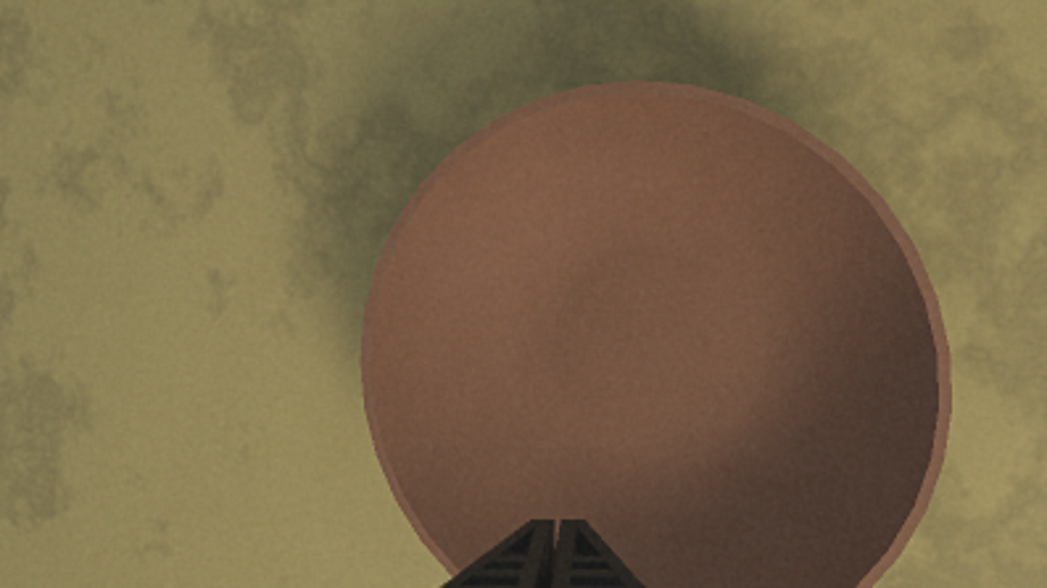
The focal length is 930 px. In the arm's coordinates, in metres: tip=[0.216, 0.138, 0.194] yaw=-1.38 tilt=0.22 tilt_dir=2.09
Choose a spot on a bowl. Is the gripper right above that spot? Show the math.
Bowl: at (663, 357)
Where the gripper would land: (662, 381)
Error right in the image: about 0.000 m
Error up in the image: about 0.007 m
Image right, in the arm's axes = (cos(yaw), sin(yaw)) = (cos(-1.38), sin(-1.38)) = (0.190, -0.982)
Image up, in the arm's axes = (-sin(yaw), cos(yaw)) = (0.982, 0.190)
Move = error right * image right + error up * image up = 0.000 * (0.190, -0.982) + 0.007 * (0.982, 0.190) = (0.007, 0.001) m
Target = tip + move = (0.216, 0.138) + (0.007, 0.001) = (0.223, 0.139) m
Length of the move = sqrt(0.007^2 + 0.001^2) = 0.007 m
Lined up (within 0.02 m)? 0.007 < 0.02, so yes
